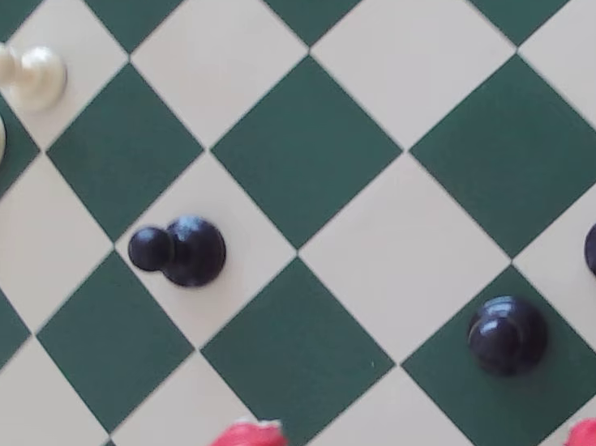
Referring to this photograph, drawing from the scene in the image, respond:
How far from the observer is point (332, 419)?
0.794 feet

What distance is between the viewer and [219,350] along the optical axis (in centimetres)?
25.2

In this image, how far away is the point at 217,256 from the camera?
0.821 feet

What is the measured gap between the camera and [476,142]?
0.777 feet

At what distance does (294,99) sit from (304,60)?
0.034 ft

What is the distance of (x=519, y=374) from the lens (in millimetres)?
220

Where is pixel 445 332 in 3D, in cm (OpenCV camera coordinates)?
(3.5, 2.6, 23.6)

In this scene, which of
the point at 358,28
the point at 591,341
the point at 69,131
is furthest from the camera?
the point at 69,131

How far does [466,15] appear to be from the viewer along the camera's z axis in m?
0.24

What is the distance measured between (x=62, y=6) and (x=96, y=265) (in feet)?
0.25

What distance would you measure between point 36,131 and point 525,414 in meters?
0.15

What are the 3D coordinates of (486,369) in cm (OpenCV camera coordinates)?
(4.2, 3.3, 22.1)

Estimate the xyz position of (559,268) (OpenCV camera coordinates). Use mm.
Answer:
(61, 11, 229)

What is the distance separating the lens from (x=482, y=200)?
0.23 metres

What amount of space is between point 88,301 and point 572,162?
13.2cm

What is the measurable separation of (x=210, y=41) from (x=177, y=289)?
6.5cm

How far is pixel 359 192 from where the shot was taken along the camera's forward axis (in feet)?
0.80

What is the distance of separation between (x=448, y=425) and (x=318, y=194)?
6.5 centimetres

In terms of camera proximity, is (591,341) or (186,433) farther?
(186,433)

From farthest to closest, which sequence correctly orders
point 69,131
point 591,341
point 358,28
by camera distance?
point 69,131 → point 358,28 → point 591,341

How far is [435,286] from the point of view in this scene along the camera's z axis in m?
0.24

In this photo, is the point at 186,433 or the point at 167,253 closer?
the point at 167,253

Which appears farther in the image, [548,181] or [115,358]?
[115,358]
